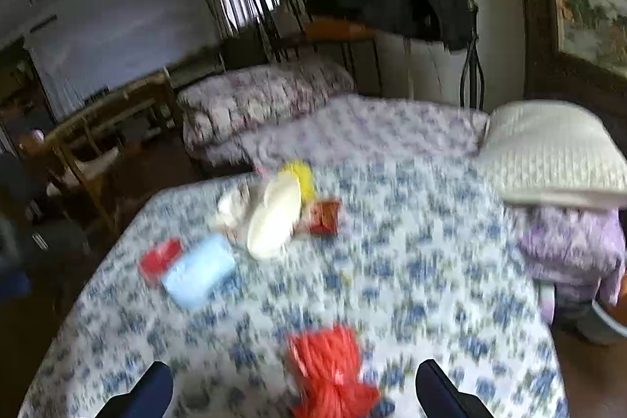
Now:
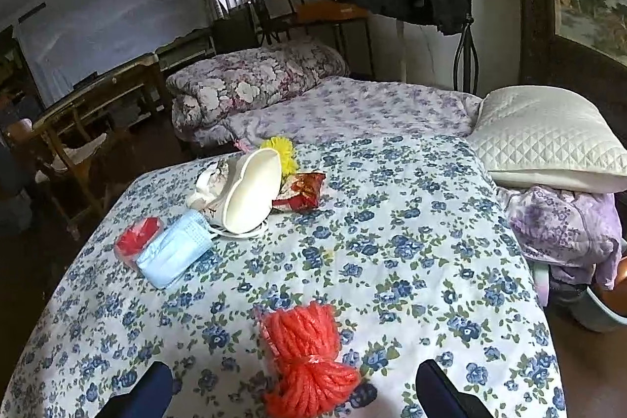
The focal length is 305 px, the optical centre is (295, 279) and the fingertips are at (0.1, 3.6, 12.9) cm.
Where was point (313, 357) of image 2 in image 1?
[339, 376]
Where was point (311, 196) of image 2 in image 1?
[329, 222]
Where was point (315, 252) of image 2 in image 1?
[335, 275]
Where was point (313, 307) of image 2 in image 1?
[338, 329]
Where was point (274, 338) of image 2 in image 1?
[303, 359]
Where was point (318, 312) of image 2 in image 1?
[342, 334]
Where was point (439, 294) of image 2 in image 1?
[451, 315]
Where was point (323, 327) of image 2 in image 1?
[347, 348]
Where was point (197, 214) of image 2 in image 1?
[220, 237]
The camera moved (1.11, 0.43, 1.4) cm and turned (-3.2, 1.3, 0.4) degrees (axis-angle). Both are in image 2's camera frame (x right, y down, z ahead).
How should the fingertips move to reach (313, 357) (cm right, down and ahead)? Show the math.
In image 1: (339, 376)
Lens distortion: small
Without the rotation = (339, 376) rotated by (3.2, -1.3, -0.4) degrees = (332, 357)
Disparity in x = 332 - 313 = 19 px
Pixels from centre = 332 - 295 = 37 px
Depth = (focal length · move right - pixels from centre · move ahead) / disparity = (305 · 1.11 - 37 · 1.4) / 19 = (338.55 - 51.8) / 19 = 286.75 / 19 = 15.1 cm
Right of the camera = (x - centre x) · depth / focal length = (313 - 295) · 15.1 / 305 = 0.9 cm
Down from the camera = (y - centre y) · depth / focal length = (357 - 279) · 15.1 / 305 = 3.9 cm
From the fingertips = (right, down, depth) - fingertips = (0.9, 3.9, 15.1) - (0.1, 3.6, 12.9) = (0.8, 0.3, 2.2) cm
Would closing now pinch that exact spot? no
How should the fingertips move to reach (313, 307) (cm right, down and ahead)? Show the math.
In image 1: (338, 329)
Lens distortion: small
Without the rotation = (338, 329) rotated by (3.2, -1.3, -0.4) degrees = (331, 311)
Disparity in x = 331 - 313 = 18 px
Pixels from centre = 331 - 295 = 36 px
Depth = (focal length · move right - pixels from centre · move ahead) / disparity = (305 · 1.11 - 36 · 1.4) / 18 = (338.55 - 50.4) / 18 = 288.15 / 18 = 16.0 cm
Right of the camera = (x - centre x) · depth / focal length = (313 - 295) · 16.0 / 305 = 0.9 cm
Down from the camera = (y - centre y) · depth / focal length = (307 - 279) · 16.0 / 305 = 1.5 cm
From the fingertips = (right, down, depth) - fingertips = (0.9, 1.5, 16.0) - (0.1, 3.6, 12.9) = (0.8, -2.1, 3.1) cm
Would closing now pinch that exact spot? no
